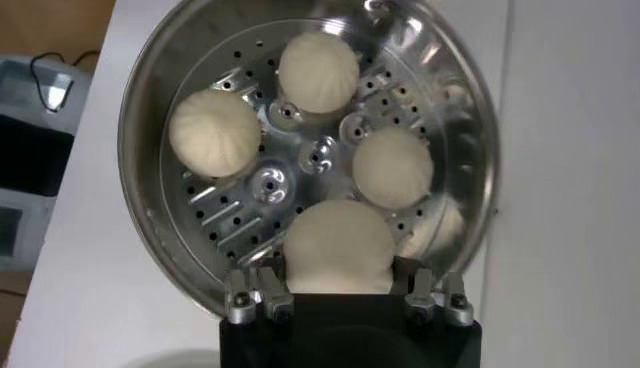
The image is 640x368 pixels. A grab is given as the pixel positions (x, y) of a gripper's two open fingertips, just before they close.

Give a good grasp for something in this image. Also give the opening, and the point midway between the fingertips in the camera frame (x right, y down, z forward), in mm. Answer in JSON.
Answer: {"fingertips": [[209, 185], [225, 88]], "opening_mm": 88, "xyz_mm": [-92, -43, 284]}

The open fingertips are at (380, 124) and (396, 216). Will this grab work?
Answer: Yes

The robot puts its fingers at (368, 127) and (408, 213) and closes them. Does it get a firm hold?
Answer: Yes

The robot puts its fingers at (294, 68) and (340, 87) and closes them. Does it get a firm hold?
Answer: No

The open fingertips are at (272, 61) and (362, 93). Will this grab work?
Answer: Yes

